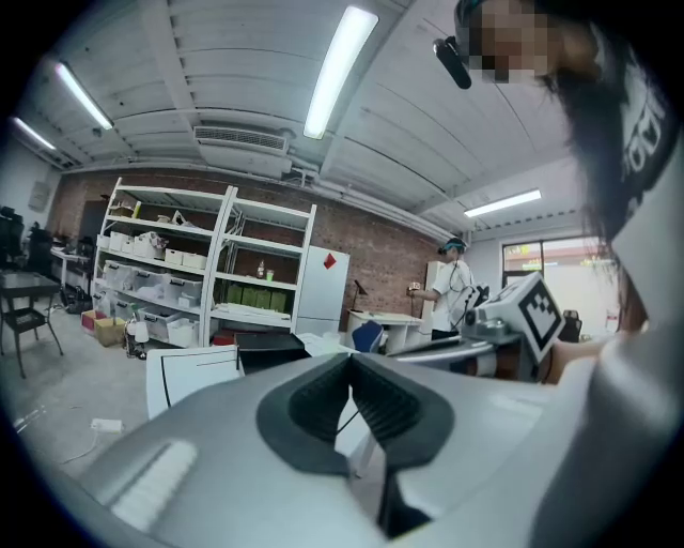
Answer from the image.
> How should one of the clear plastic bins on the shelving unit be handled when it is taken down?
It should be gripped firmly on both sides and kept level so that its contents do not spill.
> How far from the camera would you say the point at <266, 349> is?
It's about 0.49 metres away.
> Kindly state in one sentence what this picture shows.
The picture shows a wide-angle view past a gripper into a workroom with storage shelves, tables and two people.
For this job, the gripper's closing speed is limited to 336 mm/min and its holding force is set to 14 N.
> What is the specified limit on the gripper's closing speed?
336 mm/min
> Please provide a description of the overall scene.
The scene is an indoor workspace with a brick wall, a pale ceiling and long fluorescent lights. White shelving units holding bins and assorted items stand against the wall, and a person in a white top stands near a table farther back. A gripper with dark jaws occupies the foreground, and another person is partly visible at the upper right.
